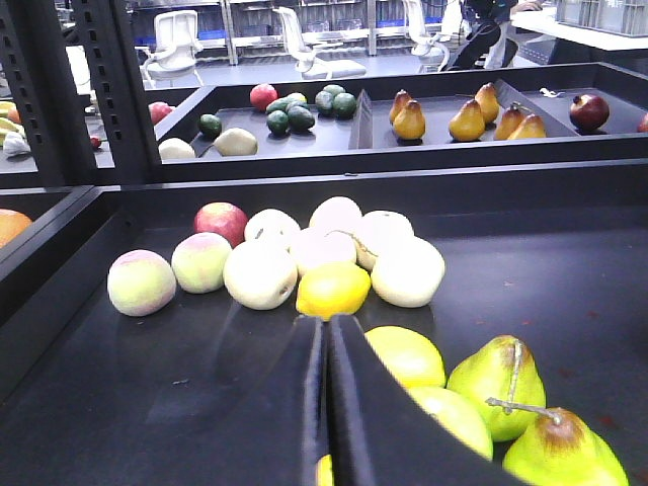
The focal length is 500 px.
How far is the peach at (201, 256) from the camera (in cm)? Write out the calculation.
Actual size ≈ 8.0 cm
Endpoints: (192, 293), (207, 232)
Apparent size = √((207 − 192)² + (293 − 232)²) = 63 px
Depth = focal length × actual size / apparent size = 500 × 8.0 / 63 = 63.5 cm
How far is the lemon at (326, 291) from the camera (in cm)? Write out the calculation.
Actual size ≈ 8.0 cm
Endpoints: (298, 291), (369, 291)
Apparent size = 369 − 298 = 71 px
Depth = focal length × actual size / apparent size = 500 × 8.0 / 71 = 56.3 cm
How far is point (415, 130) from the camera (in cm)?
113.7
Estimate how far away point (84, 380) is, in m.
0.515
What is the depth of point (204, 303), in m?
0.626
